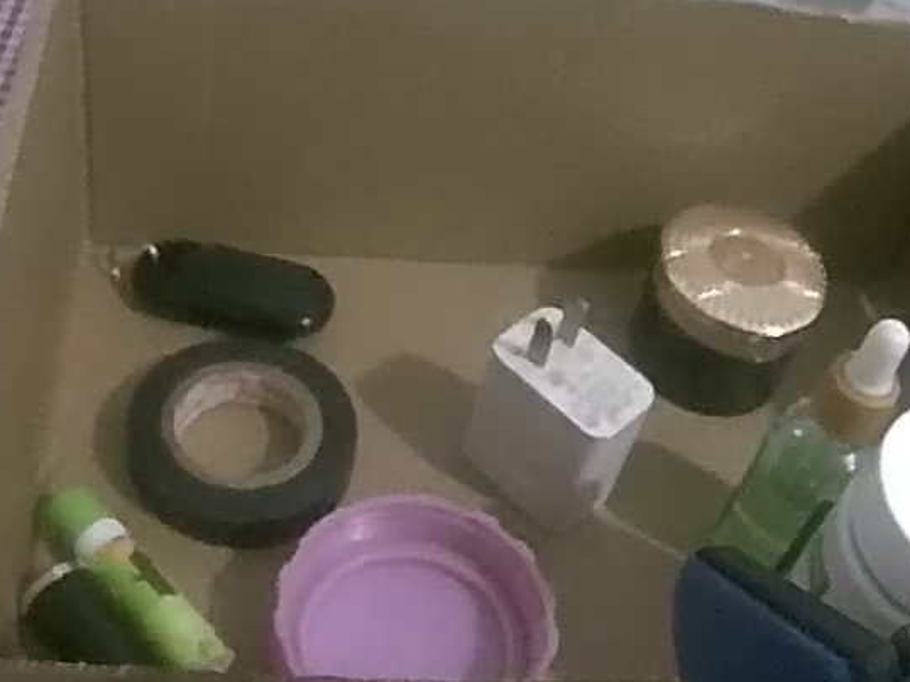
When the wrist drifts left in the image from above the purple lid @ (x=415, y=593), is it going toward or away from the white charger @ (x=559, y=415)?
away from
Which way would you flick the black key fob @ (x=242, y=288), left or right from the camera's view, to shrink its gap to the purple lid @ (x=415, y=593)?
right
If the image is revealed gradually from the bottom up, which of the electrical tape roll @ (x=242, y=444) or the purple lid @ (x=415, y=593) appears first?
the purple lid
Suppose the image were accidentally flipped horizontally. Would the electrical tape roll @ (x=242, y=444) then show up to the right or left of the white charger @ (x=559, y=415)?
right
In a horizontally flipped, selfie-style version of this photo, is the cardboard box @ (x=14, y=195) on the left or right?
right
